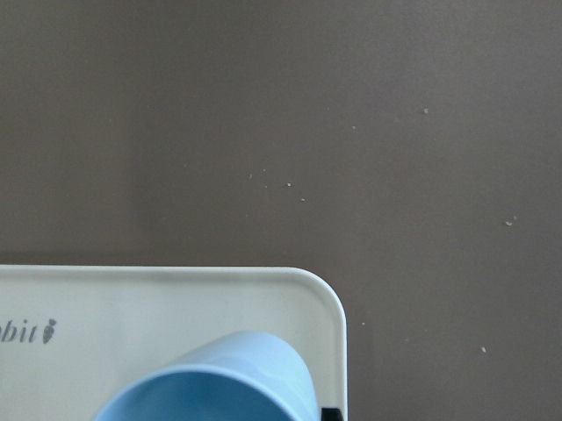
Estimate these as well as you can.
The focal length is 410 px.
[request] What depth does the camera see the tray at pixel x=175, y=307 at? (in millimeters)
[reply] 263
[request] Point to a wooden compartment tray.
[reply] not found
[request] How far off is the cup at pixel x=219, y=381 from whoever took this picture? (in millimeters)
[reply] 209
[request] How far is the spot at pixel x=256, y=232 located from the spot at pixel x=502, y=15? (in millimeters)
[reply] 204
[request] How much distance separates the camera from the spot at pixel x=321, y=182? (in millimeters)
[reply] 258
